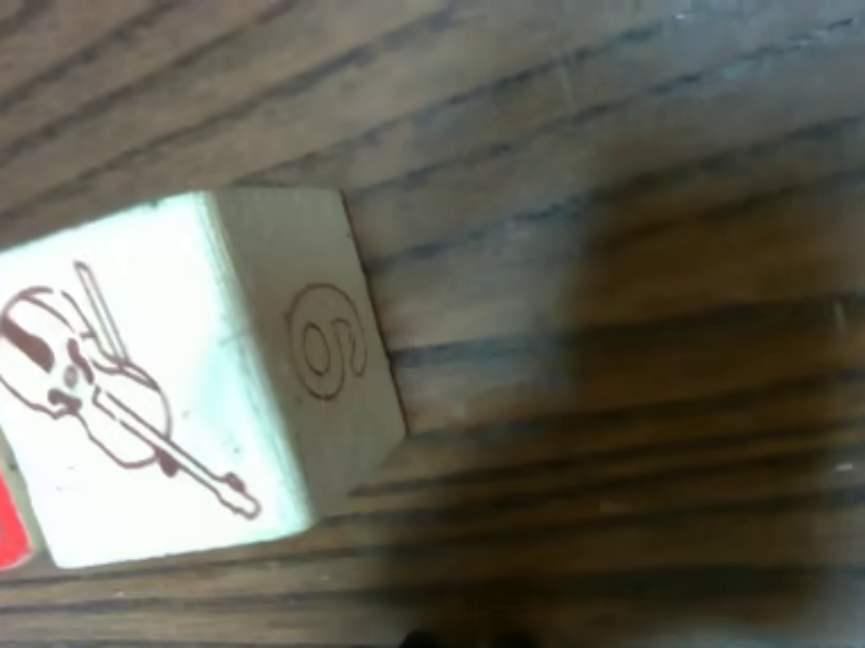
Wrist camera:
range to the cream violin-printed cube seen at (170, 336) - 6 centimetres
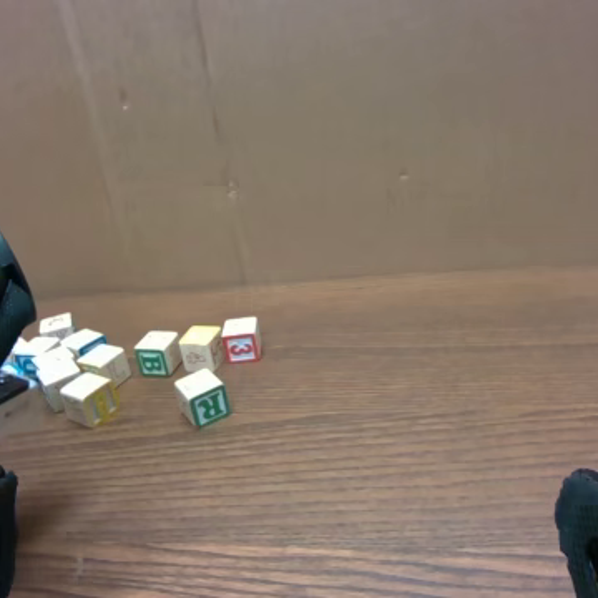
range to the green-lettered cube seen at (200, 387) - 41 centimetres
